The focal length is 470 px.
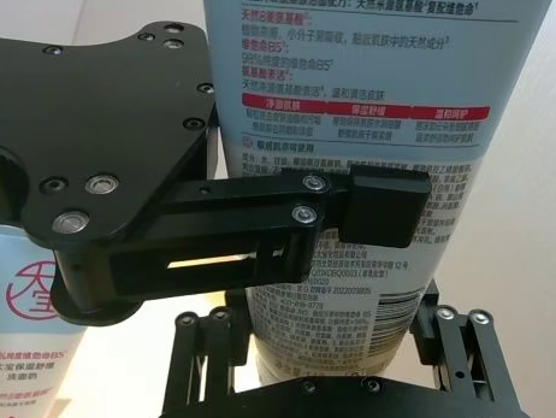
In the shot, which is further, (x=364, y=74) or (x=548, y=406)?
(x=548, y=406)

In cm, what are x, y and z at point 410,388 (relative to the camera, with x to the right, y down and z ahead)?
(3.4, 4.5, 12.0)

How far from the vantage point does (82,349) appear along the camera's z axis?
443 mm

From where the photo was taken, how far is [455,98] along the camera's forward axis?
3.96 inches

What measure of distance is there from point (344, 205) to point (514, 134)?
29.9cm

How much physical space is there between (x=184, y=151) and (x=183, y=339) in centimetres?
6.5

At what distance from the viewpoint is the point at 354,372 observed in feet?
0.500

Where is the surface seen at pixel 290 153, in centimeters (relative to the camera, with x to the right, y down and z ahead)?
(0.3, -1.3, 11.0)

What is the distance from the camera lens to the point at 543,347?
1.181 ft

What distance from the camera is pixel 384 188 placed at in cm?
10.8

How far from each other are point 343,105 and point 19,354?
0.279 meters

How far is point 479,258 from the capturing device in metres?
0.381

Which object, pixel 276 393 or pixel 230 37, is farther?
pixel 276 393

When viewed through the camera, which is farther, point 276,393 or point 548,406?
point 548,406

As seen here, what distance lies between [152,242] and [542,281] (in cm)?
35.0

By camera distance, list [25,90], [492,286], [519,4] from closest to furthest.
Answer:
[519,4] → [25,90] → [492,286]

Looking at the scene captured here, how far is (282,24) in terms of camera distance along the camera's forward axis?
0.092 m

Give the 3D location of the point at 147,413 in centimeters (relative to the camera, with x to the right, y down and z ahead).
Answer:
(-10.9, 17.1, 41.0)

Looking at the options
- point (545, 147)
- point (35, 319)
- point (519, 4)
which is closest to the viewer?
point (519, 4)

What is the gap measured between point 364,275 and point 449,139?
0.045 m

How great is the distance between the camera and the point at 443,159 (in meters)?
0.111

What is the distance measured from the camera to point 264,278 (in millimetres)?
111
